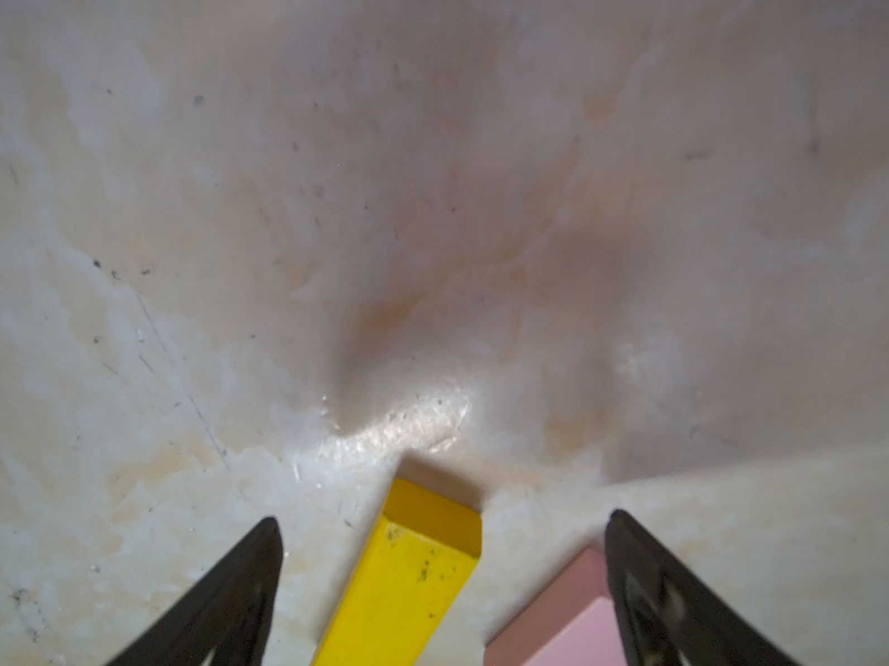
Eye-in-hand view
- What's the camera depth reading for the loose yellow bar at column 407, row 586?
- 108 mm
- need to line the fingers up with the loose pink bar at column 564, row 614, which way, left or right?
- right
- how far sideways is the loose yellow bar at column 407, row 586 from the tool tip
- 8 mm left
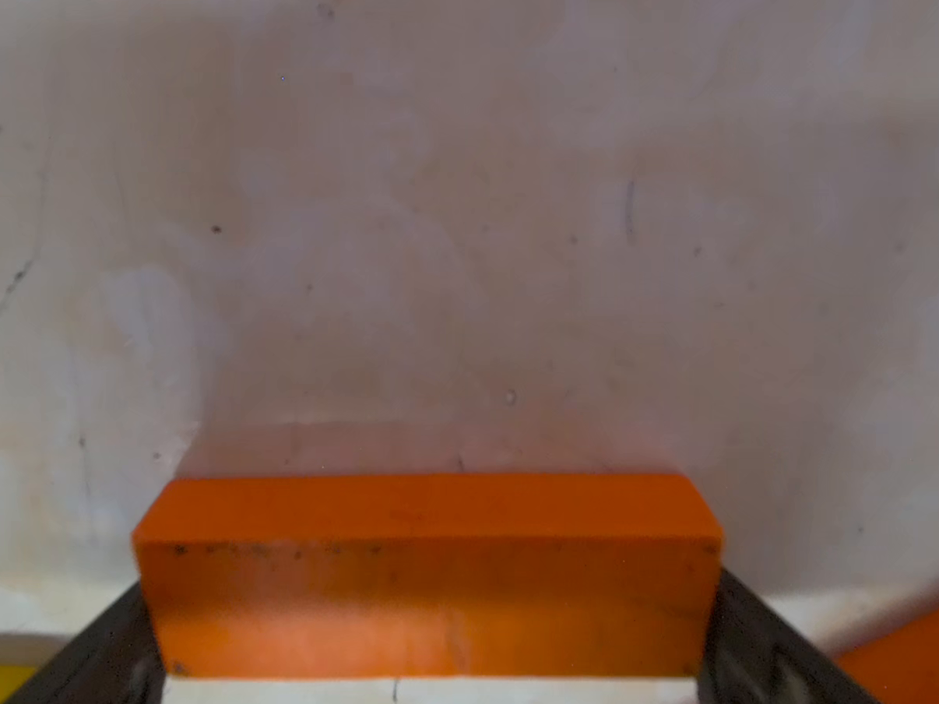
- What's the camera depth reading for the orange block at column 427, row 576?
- 78 mm
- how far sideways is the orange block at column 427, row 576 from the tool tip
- 1 mm right
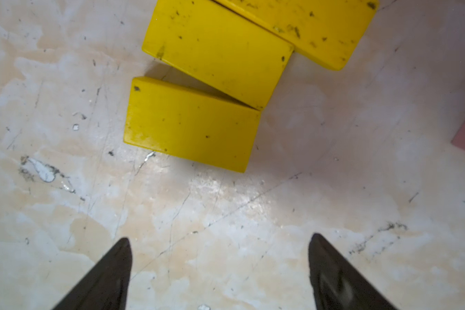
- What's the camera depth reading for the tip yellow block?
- 110 mm
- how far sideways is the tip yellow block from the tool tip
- 12 mm left
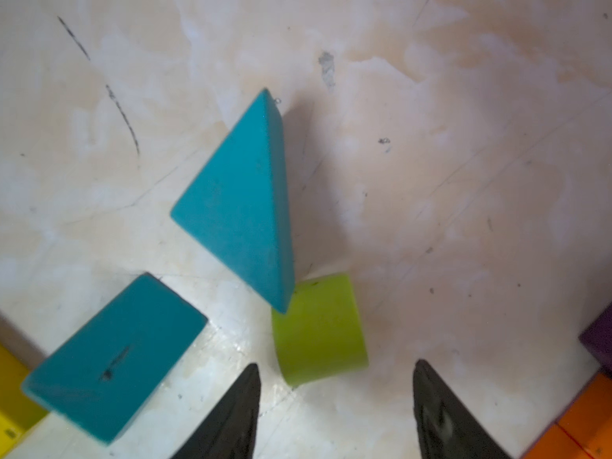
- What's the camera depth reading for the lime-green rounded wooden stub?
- 89 mm
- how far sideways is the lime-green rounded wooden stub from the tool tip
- 4 mm left
